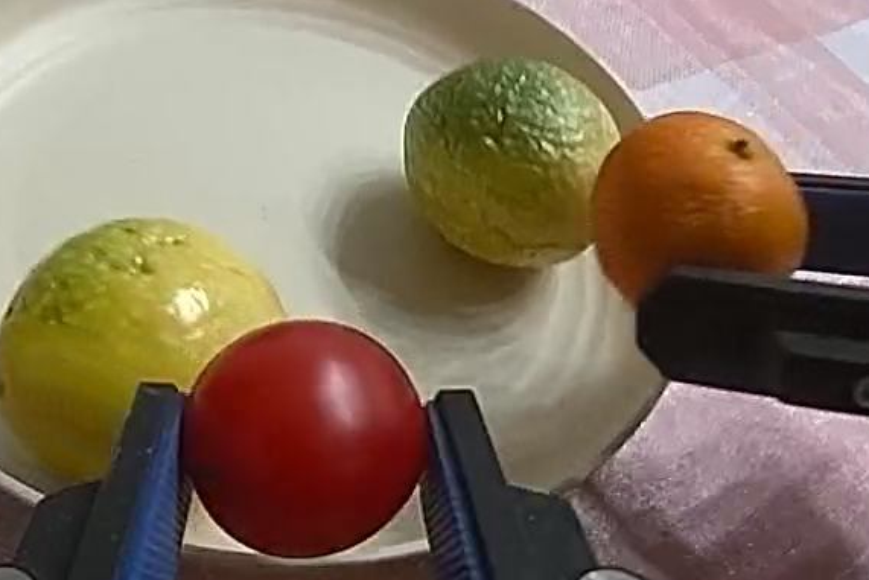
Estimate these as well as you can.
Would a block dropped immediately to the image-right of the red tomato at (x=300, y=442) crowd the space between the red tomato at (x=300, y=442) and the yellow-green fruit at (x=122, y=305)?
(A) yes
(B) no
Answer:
B
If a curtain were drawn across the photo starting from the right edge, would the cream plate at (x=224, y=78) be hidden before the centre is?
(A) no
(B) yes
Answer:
A
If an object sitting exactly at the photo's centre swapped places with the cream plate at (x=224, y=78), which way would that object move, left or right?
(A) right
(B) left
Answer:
B
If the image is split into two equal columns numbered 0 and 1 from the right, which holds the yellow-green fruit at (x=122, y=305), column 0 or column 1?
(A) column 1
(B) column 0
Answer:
A
